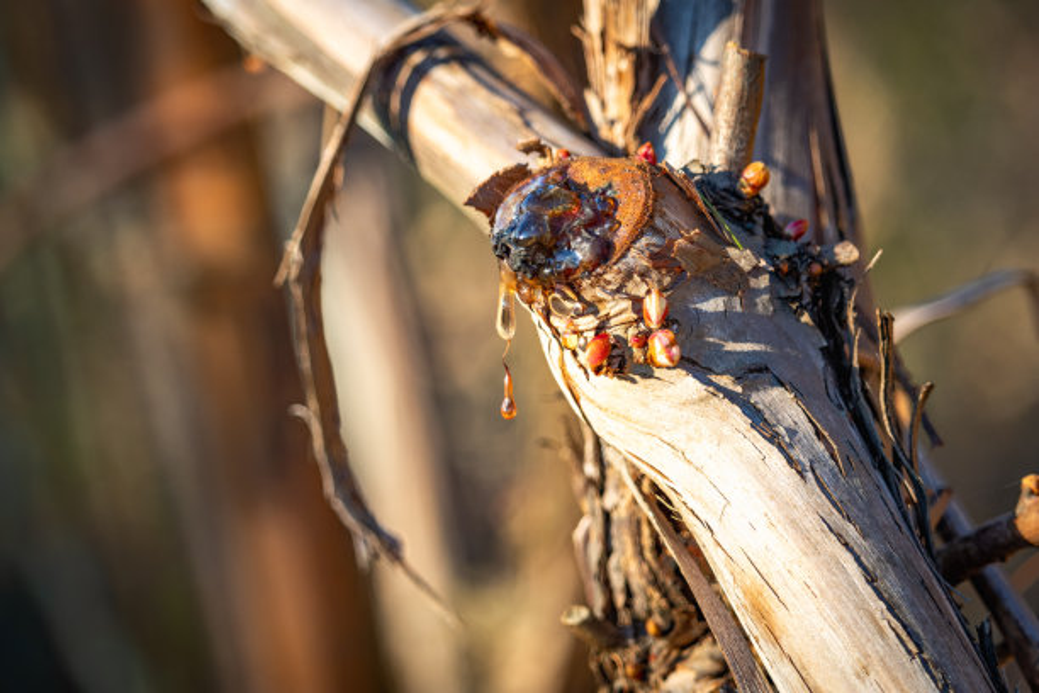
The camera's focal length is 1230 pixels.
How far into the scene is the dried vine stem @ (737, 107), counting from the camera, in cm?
20.1 cm
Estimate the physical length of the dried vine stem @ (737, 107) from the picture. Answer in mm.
20 mm
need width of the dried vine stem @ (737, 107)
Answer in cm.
0.7 cm
